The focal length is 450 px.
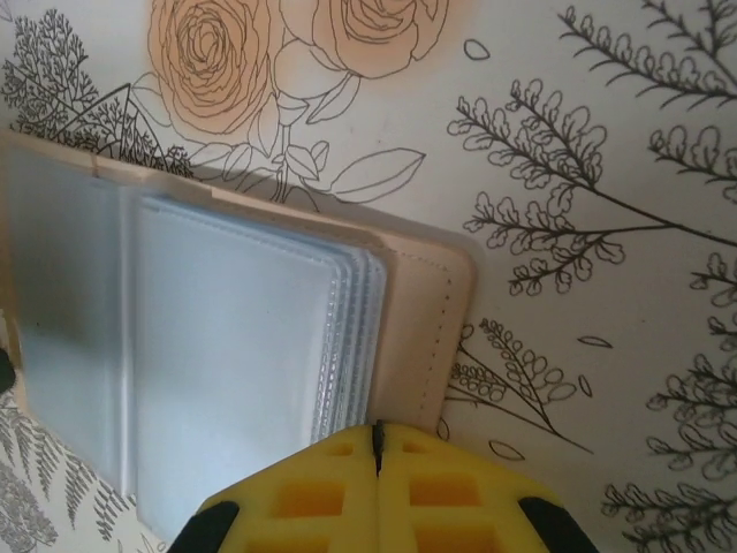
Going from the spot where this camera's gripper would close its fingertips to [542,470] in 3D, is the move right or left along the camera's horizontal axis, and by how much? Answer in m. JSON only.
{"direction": "right", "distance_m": 0.030}

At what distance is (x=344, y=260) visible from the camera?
83mm

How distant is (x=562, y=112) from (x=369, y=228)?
1.52 inches

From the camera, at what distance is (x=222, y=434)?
4.26 inches

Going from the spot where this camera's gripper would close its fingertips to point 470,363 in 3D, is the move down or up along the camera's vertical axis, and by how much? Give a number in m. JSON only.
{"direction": "up", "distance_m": 0.019}

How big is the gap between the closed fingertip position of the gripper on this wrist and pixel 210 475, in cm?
5.0

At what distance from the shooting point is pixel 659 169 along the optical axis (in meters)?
0.064

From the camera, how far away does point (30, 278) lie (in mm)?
143

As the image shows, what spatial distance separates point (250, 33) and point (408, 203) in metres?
0.049

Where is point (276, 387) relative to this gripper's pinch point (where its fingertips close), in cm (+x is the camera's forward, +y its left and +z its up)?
(0.3, 2.2, 1.2)

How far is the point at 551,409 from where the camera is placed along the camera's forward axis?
78 millimetres

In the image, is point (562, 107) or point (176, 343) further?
point (176, 343)

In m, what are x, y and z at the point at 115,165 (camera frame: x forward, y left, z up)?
(0.119, 0.068, 0.030)

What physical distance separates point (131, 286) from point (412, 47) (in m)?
0.090

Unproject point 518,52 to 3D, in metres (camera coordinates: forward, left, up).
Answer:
(0.069, -0.023, 0.035)

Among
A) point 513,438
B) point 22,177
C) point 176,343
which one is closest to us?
point 513,438

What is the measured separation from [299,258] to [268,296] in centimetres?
1.2

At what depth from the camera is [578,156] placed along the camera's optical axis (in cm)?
6.8

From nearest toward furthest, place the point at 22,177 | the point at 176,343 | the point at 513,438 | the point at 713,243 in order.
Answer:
1. the point at 713,243
2. the point at 513,438
3. the point at 176,343
4. the point at 22,177

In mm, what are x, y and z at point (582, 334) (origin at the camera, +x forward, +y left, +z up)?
(73, -34, -10)

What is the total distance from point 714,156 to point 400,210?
0.157 feet

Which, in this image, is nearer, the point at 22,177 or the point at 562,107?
the point at 562,107

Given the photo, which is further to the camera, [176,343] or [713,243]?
[176,343]

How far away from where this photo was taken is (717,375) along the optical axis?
0.066 m

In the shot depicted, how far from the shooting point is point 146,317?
0.115m

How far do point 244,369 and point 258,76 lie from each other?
0.063m

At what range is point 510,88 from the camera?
0.232 ft
